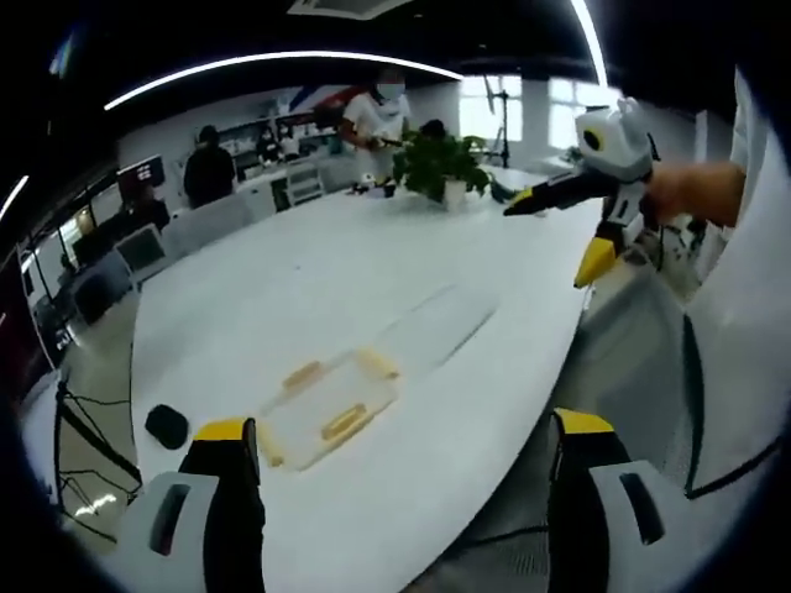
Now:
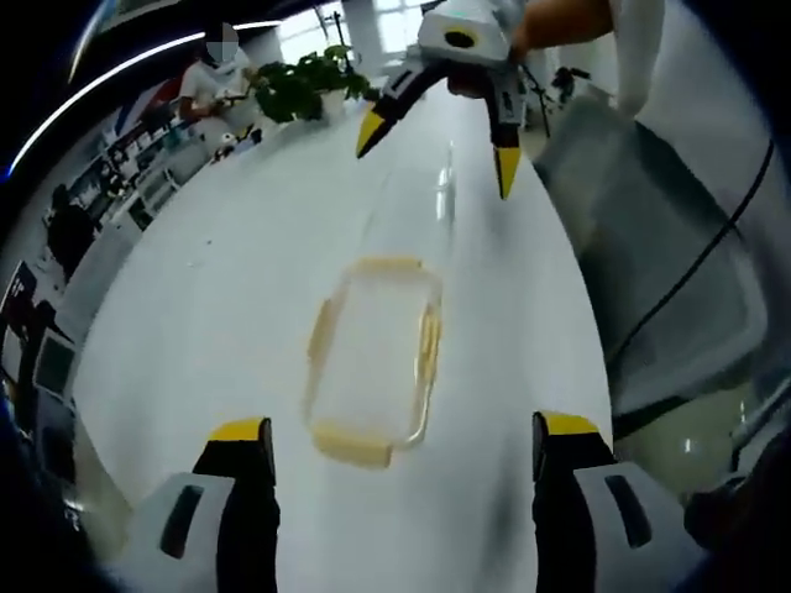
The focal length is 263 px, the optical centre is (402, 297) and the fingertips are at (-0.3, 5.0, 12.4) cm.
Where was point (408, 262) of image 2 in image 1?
[386, 370]
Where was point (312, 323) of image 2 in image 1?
[300, 366]
